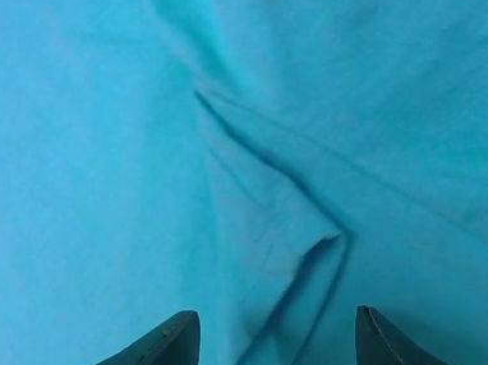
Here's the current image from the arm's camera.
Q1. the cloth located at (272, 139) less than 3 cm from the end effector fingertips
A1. No

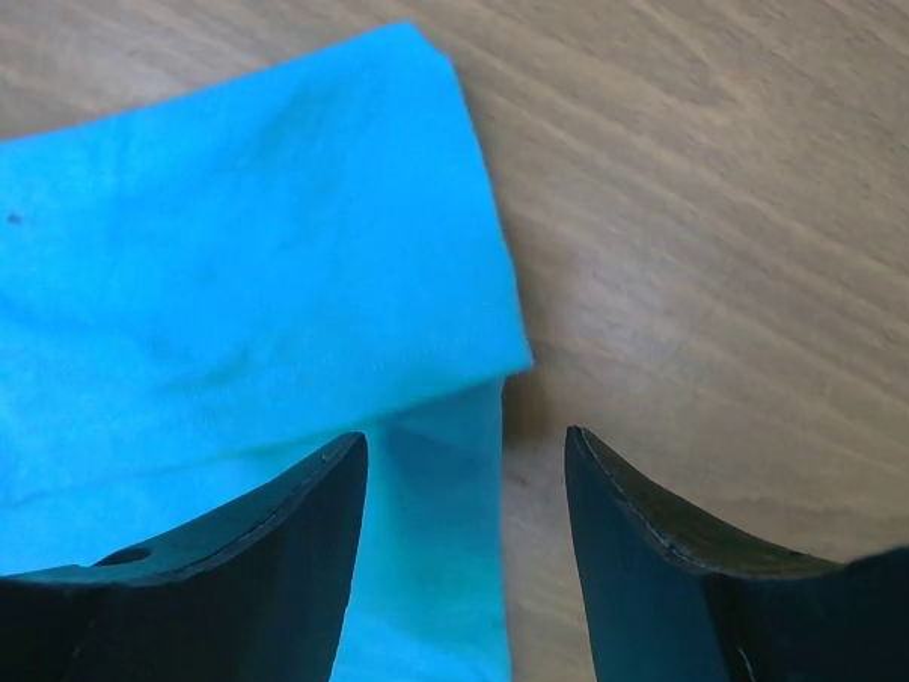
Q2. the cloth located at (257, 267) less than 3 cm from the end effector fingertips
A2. No

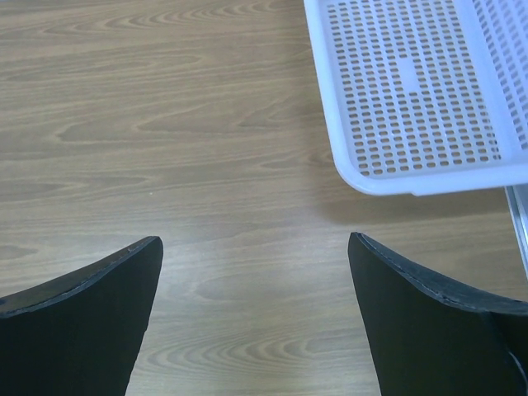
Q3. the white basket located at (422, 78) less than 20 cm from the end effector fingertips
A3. No

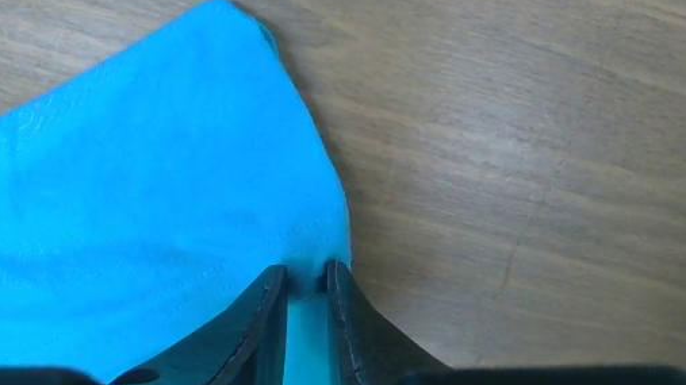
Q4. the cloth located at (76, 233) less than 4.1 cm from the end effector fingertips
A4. No

